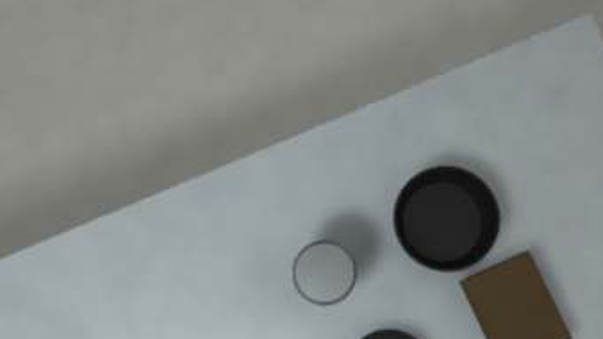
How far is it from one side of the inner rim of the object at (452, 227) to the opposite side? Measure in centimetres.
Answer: About 12 cm
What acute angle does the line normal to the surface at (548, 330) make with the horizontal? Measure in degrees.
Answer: About 90 degrees
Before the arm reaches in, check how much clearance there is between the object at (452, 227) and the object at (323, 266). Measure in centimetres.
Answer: About 6 cm
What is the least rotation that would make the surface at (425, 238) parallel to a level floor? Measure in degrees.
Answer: About 0 degrees
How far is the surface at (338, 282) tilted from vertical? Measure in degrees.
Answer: About 89 degrees
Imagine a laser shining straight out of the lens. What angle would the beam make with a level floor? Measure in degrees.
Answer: About 80 degrees
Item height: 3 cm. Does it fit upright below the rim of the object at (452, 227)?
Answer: Yes
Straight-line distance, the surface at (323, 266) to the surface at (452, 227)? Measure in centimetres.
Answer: About 20 cm
